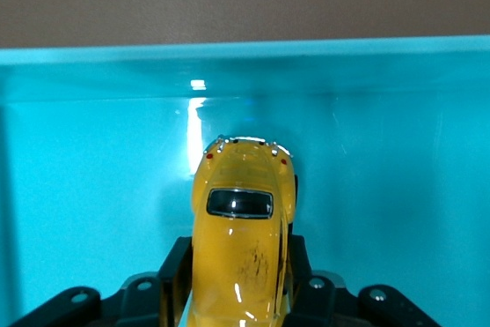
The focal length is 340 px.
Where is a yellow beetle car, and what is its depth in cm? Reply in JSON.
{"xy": [245, 185], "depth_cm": 13.2}
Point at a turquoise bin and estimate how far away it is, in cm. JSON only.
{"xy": [411, 134], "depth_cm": 17.9}
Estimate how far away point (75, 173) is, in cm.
18.0
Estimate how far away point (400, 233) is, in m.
0.185
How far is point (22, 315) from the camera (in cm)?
18.6
